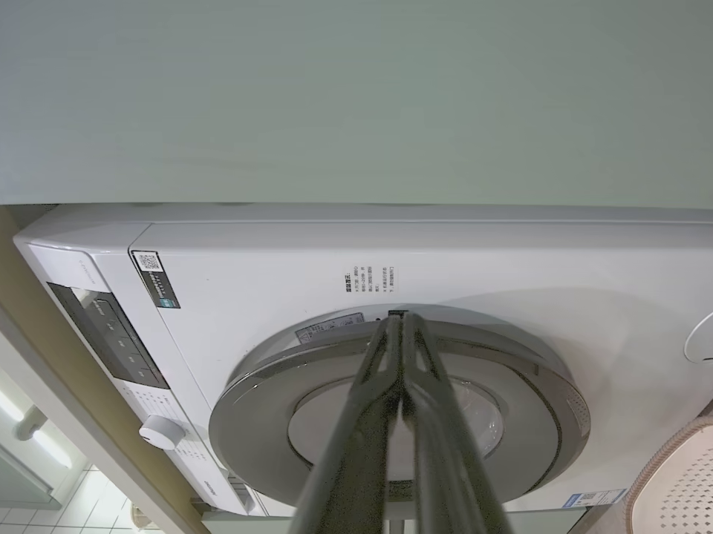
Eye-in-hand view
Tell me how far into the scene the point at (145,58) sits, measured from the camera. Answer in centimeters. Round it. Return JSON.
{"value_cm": 24}

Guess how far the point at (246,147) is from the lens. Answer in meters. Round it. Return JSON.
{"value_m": 0.27}

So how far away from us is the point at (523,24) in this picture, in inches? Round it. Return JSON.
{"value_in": 9}

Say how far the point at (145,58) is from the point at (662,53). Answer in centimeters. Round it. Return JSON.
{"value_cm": 34}

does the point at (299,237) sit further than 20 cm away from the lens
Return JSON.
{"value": true}

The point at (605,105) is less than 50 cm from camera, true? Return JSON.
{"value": true}

